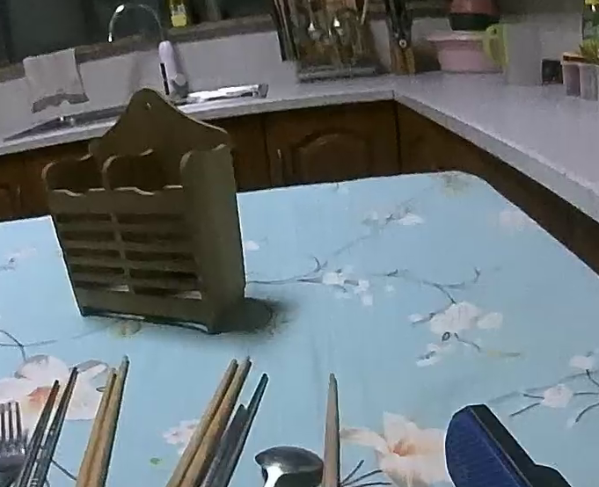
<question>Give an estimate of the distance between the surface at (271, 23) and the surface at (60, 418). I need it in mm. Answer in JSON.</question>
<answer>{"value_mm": 1772}</answer>
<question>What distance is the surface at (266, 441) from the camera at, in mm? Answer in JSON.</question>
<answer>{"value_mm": 291}</answer>
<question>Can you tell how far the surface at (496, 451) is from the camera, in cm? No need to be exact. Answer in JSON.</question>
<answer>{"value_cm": 9}</answer>
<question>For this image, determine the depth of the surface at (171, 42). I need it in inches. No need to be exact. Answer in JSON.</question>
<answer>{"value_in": 69}</answer>
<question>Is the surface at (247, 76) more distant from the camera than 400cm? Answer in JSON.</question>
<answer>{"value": false}</answer>
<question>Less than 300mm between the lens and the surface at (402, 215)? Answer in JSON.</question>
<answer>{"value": false}</answer>
